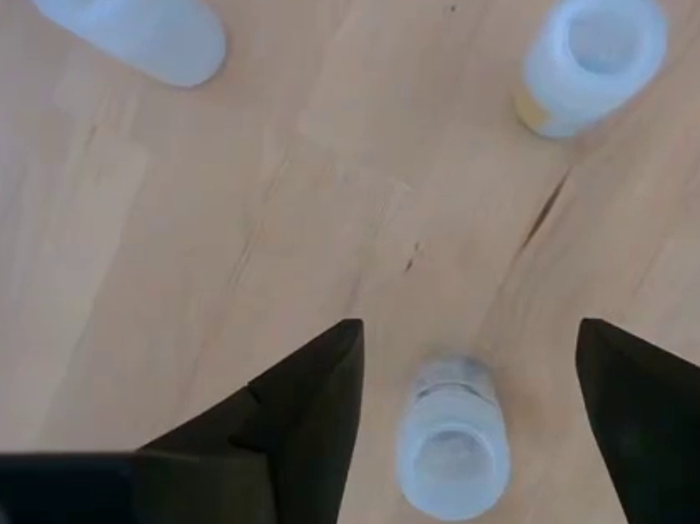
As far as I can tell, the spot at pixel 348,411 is 0.104 m from the camera.
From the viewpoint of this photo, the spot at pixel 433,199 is 0.200 m away.
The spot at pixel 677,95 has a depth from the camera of 0.181 m.
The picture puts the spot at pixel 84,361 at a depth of 0.230 m.
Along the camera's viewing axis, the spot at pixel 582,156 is 0.189 m out.
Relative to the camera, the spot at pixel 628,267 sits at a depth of 0.188 m.
